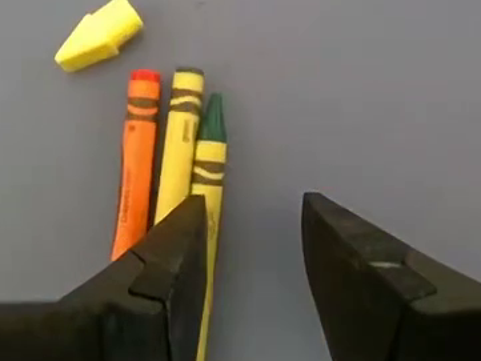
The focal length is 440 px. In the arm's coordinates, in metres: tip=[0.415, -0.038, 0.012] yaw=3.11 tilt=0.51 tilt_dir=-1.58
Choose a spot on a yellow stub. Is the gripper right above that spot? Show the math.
Yellow stub: at (100, 35)
Going straight down, the gripper lands at: (249, 220)
Gap right in the image: about -0.043 m
Gap up in the image: about 0.051 m
Image right, in the arm's axes = (cos(yaw), sin(yaw)) = (cos(3.11), sin(3.11)) = (-1.000, 0.032)
Image up, in the arm's axes = (-sin(yaw), cos(yaw)) = (-0.032, -1.000)
Move = gap right * image right + gap up * image up = -0.043 * (-1.000, 0.032) + 0.051 * (-0.032, -1.000) = (0.041, -0.052) m
Target = tip + move = (0.415, -0.038) + (0.041, -0.052) = (0.456, -0.090) m
Distance to move = sqrt(0.041^2 + (-0.052)^2) = 0.066 m
Lined up (within 0.02 m)? 0.066 >= 0.02, so no
